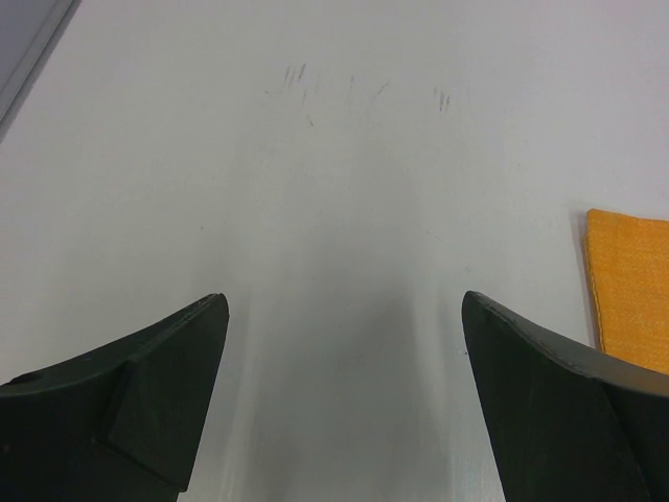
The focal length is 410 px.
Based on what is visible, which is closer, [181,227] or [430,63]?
[181,227]

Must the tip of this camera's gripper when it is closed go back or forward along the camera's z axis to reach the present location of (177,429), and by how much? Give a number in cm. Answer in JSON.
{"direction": "back", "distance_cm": 4.2}

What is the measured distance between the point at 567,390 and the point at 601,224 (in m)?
0.154

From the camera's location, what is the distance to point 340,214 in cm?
21.2

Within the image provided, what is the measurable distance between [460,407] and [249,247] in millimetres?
123

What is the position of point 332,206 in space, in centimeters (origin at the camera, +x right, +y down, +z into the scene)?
(-0.4, -2.4, 21.4)

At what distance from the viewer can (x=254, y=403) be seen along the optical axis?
0.574 feet

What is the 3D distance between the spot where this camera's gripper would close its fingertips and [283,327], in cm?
5.0

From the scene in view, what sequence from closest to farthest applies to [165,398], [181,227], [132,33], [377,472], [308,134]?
[165,398]
[377,472]
[181,227]
[308,134]
[132,33]

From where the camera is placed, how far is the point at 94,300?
0.646ft

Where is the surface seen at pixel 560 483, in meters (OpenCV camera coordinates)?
(0.045, 0.047, 0.081)

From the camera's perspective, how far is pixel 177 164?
0.229m

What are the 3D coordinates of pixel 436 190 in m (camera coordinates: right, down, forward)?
(0.051, -0.032, 0.216)

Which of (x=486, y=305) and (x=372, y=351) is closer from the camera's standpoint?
(x=486, y=305)

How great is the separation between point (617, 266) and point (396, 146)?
0.412 feet

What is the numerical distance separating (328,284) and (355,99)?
11.9 cm

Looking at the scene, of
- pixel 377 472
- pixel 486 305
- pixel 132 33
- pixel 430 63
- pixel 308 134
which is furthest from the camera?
pixel 132 33

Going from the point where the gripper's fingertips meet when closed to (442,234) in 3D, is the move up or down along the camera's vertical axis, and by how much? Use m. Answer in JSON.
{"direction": "up", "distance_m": 0.028}

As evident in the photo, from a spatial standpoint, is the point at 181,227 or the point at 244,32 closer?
the point at 181,227

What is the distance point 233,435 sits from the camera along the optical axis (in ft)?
0.557

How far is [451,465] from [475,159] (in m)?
0.153

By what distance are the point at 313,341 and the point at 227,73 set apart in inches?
7.10

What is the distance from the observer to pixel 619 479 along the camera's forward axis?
0.067 meters

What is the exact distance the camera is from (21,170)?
0.760ft

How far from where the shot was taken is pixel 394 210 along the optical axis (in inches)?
8.34

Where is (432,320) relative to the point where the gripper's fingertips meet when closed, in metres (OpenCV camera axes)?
(0.041, 0.012, 0.038)

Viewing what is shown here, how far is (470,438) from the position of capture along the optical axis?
0.545 feet
